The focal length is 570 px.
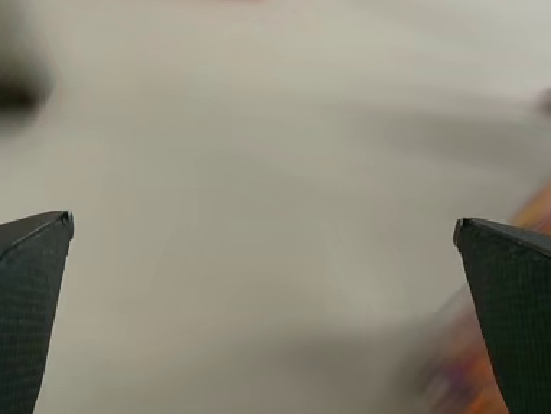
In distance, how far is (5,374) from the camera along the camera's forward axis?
0.228ft

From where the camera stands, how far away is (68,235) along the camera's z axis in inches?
3.93

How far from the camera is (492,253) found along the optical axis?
0.317 feet

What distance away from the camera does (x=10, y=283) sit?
0.071 m

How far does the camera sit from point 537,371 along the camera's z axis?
0.081 m

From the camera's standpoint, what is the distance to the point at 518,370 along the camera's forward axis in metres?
0.087

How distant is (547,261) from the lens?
3.17 inches

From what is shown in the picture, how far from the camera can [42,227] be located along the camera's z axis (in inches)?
3.42
